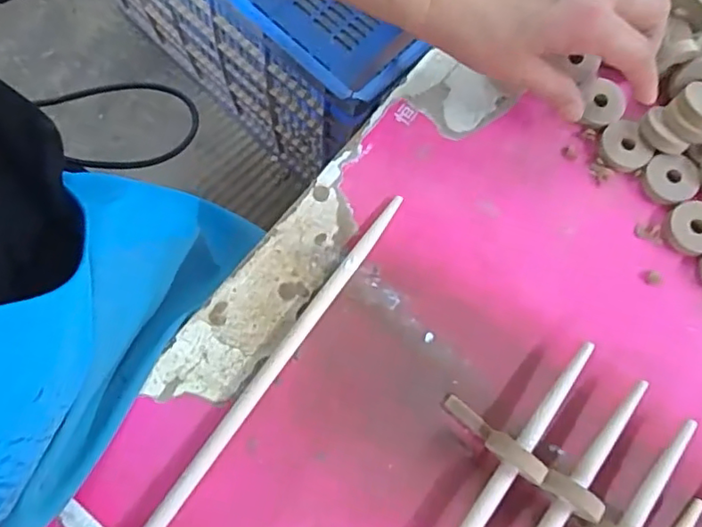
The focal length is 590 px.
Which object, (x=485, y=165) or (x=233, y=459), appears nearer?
(x=233, y=459)

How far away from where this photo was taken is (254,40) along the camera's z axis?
0.779 m

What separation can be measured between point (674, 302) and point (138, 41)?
1060mm

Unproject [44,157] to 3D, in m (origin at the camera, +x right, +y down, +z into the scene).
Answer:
(-0.169, -0.058, 0.316)

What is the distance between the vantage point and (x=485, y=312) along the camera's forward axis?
388mm

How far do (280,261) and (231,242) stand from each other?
8.6 centimetres

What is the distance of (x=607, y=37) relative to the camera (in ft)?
1.108

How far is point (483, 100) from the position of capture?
0.421 m

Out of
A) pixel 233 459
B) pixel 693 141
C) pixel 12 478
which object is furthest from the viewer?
pixel 693 141

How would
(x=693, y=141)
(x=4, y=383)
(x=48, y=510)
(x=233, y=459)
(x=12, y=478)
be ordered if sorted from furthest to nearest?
(x=693, y=141), (x=233, y=459), (x=48, y=510), (x=12, y=478), (x=4, y=383)

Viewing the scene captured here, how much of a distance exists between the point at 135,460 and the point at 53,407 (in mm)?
89

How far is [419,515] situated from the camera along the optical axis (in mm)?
359

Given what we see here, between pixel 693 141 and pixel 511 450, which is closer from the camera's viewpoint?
pixel 511 450

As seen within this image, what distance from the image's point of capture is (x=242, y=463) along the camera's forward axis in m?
0.360

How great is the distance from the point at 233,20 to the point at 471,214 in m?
0.527

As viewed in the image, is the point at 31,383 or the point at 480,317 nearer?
the point at 31,383

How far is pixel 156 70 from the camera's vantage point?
1094 mm

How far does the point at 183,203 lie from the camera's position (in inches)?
17.72

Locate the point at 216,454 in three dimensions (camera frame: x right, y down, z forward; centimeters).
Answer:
(-8.0, 11.3, 35.6)

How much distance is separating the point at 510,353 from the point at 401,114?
0.175 metres

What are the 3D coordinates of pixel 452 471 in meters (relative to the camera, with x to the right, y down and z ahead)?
(0.060, 0.124, 0.368)

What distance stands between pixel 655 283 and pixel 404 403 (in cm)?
18.1

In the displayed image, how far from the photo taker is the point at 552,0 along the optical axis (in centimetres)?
32.7
